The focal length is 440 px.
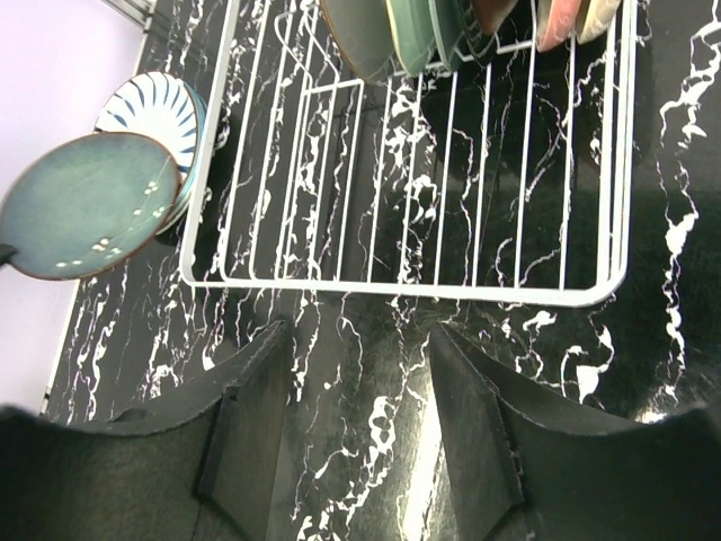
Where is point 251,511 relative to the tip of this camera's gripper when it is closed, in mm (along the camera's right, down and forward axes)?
(-24, 34, -51)

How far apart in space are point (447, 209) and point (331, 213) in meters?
0.118

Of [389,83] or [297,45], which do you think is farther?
[297,45]

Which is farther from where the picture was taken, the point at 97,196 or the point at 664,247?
the point at 97,196

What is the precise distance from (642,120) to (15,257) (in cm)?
60.7

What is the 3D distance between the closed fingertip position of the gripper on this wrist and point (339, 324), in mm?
253

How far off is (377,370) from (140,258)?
1.264 feet

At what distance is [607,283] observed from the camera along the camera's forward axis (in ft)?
0.963

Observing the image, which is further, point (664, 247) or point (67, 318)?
point (67, 318)

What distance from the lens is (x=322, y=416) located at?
1.283 ft

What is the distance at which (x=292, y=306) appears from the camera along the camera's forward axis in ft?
1.419

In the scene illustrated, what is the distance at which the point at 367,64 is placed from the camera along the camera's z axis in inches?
12.44

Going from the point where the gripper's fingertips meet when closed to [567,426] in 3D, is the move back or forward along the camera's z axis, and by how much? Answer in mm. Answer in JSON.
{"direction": "back", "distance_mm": 85}

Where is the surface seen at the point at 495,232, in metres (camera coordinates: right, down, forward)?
(0.101, -0.033, 0.341)

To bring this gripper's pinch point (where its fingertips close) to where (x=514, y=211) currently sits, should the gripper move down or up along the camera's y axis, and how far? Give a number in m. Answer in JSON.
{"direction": "up", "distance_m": 0.068}

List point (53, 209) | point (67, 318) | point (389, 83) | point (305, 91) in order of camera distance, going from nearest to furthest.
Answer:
point (389, 83) < point (305, 91) < point (53, 209) < point (67, 318)

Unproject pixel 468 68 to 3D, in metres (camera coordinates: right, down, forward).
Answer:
(0.089, -0.179, 0.380)

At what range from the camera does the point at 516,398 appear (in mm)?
83

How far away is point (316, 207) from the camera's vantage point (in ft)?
1.442

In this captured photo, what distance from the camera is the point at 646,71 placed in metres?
0.307

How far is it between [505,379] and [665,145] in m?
0.284

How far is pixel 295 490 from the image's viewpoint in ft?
1.282

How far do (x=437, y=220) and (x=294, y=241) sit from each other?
0.153 m

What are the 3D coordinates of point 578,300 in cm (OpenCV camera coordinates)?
(14.6, 1.7, 30.0)

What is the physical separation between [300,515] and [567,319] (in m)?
0.278

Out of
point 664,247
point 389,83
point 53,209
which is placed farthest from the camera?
point 53,209

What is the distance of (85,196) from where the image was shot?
0.532m
